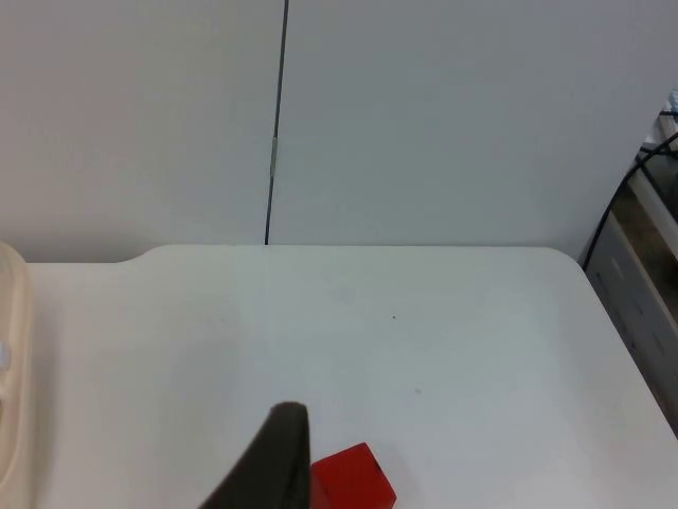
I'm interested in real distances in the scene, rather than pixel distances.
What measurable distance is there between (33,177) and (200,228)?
169 millimetres

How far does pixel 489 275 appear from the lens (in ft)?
2.509

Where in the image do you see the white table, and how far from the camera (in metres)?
[424, 339], 0.673 metres

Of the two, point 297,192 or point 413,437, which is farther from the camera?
point 297,192

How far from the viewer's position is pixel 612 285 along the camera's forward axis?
2.890 ft

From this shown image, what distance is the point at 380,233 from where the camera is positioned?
756mm

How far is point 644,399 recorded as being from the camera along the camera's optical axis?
0.659 metres

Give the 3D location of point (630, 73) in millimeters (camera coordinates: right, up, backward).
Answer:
(289, 197, -643)

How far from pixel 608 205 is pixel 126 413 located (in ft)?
1.926

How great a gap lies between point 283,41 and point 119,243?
0.294 m

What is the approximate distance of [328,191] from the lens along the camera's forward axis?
69.4 cm

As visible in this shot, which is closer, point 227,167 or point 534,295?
point 227,167

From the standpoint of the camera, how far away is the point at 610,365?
2.253 feet

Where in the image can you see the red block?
[352,483]

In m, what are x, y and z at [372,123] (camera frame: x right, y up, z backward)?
(0.034, 0.148, -0.638)

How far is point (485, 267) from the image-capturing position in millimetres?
773

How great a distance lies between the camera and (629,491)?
57.7 centimetres

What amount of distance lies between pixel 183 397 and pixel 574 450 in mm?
360
